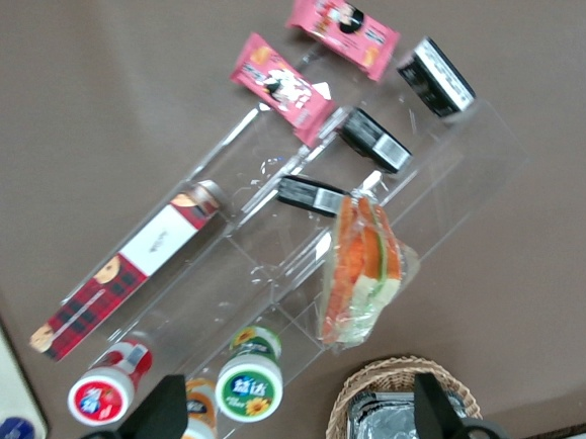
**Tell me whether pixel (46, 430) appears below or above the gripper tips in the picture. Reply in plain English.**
In the picture, pixel (46, 430) is below the gripper tips.

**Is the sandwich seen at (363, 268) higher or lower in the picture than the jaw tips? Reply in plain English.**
The sandwich seen at (363, 268) is higher in the picture.

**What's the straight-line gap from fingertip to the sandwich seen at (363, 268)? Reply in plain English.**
Measured at the fingertips, my distance to the sandwich seen at (363, 268) is 5.8 inches.

